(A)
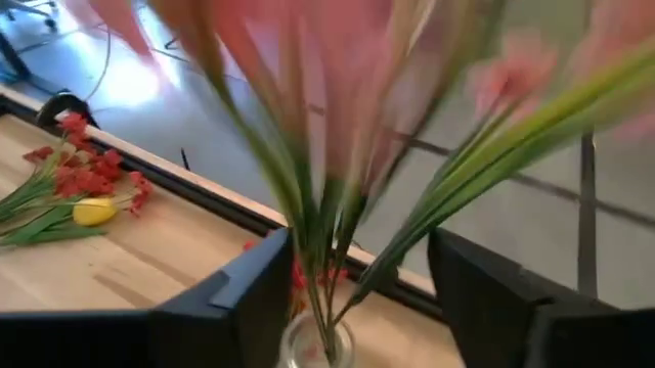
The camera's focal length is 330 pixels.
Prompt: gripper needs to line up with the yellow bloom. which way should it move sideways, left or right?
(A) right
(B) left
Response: (B)

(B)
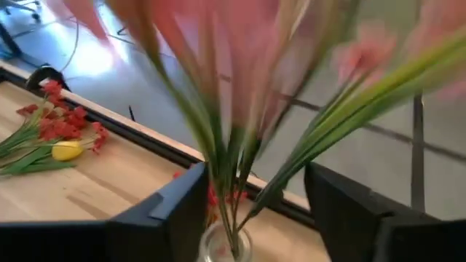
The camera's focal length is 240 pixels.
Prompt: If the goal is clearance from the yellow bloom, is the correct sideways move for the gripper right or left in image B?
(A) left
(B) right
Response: (B)

